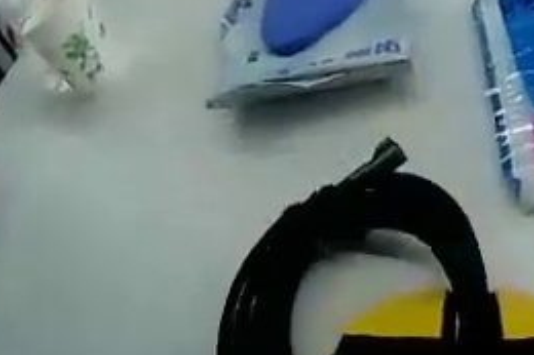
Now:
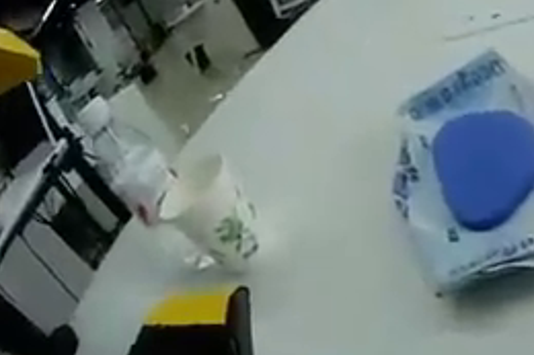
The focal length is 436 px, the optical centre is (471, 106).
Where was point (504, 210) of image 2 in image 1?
[308, 37]
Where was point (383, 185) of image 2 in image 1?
[219, 11]
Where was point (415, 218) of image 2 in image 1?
[230, 40]
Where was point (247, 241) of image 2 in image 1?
[91, 59]
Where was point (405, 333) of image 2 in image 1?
[190, 151]
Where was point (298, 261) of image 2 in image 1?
[132, 82]
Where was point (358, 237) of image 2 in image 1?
[185, 59]
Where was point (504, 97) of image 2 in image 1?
out of view
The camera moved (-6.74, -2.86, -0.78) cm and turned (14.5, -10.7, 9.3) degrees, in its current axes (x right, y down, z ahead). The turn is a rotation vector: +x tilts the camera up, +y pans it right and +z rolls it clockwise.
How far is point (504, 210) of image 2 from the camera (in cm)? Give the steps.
Same point in image 1: (308, 37)
Lens distortion: too large to triangulate
Depth by eye ≈ 25.3 cm
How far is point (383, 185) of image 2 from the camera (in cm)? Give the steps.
Same point in image 1: (219, 11)
Lens distortion: too large to triangulate
Depth by eye ≈ 33.3 cm
